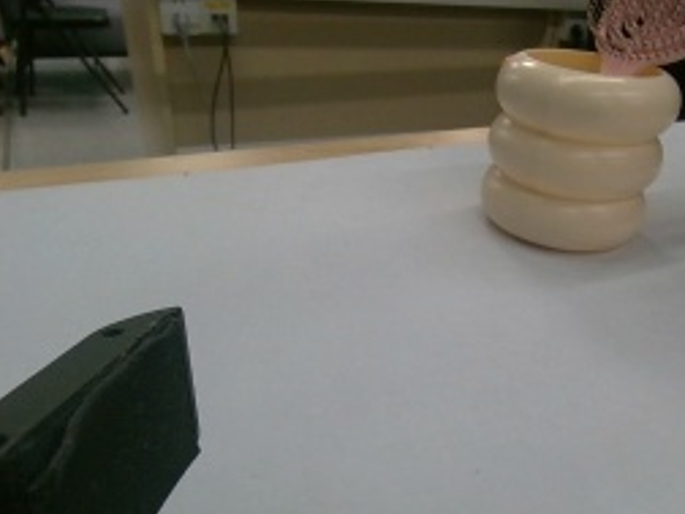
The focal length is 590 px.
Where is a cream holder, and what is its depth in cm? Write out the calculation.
Pixel: (574, 148)
Endpoints: (491, 138), (658, 163)
Apparent size = sqrt((658 - 491)^2 + (163 - 138)^2) = 169 px
Real size: about 9.5 cm
Depth = focal length * real size / apparent size = 590 * 9.5 / 169 = 33.2 cm
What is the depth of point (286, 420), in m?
0.22
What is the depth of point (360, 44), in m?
1.55
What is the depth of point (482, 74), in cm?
171.4
